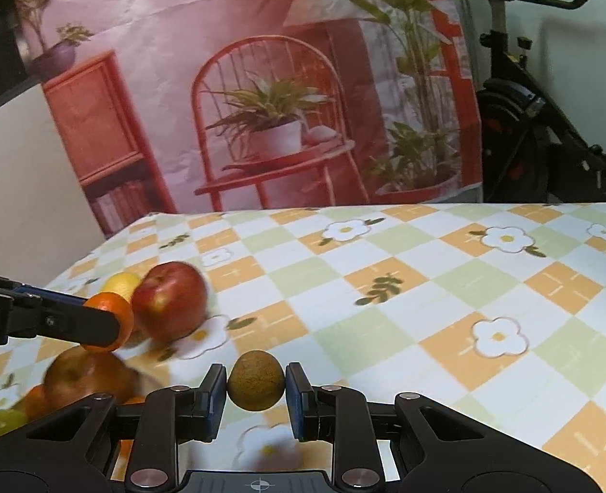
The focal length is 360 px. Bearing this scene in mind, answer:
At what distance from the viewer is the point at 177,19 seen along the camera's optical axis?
732mm

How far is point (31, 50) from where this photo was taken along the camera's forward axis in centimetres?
61.6

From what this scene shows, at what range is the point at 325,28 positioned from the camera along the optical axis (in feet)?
2.811

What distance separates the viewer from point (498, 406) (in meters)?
0.165

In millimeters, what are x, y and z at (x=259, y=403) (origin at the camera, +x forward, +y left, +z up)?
(131, 16, -61)

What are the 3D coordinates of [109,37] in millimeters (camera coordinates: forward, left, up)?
(685, 449, 536)

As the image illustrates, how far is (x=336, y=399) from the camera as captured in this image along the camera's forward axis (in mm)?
94

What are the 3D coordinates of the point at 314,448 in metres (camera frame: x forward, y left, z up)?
(0.172, -0.009, -0.107)

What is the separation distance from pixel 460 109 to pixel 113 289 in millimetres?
1157

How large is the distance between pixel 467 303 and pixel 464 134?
1.047m

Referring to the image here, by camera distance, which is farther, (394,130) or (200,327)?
(394,130)

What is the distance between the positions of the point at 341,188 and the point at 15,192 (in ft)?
3.638

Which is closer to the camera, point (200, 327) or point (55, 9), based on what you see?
point (200, 327)

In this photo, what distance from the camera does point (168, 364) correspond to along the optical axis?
262 mm

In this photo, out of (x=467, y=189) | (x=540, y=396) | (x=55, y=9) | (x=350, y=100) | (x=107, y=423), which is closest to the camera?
(x=107, y=423)

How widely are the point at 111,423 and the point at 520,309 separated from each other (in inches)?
10.23

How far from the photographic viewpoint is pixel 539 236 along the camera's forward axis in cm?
30.7

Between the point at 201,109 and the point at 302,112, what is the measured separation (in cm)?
26.8

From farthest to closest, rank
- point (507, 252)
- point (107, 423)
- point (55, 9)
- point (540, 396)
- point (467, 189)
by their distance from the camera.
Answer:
point (467, 189)
point (55, 9)
point (507, 252)
point (540, 396)
point (107, 423)

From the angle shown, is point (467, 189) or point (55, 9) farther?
point (467, 189)

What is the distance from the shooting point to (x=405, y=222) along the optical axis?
0.397m

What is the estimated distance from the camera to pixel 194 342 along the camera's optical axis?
0.283 metres

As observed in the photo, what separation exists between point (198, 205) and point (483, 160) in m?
1.018
